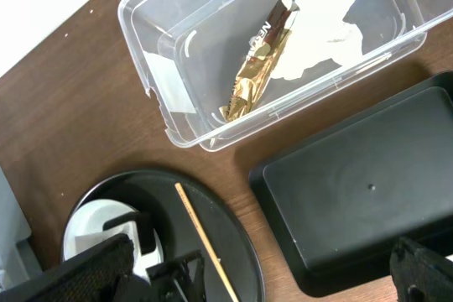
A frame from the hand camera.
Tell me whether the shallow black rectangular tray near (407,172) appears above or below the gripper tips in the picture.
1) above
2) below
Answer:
1)
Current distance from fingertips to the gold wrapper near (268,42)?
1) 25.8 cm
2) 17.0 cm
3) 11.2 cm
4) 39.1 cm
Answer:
1)
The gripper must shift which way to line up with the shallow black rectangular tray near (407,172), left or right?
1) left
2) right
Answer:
2)
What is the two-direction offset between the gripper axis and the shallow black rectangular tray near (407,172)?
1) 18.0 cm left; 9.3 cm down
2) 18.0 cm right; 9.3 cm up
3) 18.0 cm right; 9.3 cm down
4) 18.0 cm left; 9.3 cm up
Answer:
3)
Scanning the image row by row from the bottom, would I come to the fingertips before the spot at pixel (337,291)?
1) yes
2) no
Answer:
2)
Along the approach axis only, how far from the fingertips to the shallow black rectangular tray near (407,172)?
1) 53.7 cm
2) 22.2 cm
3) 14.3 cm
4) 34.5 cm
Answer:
2)
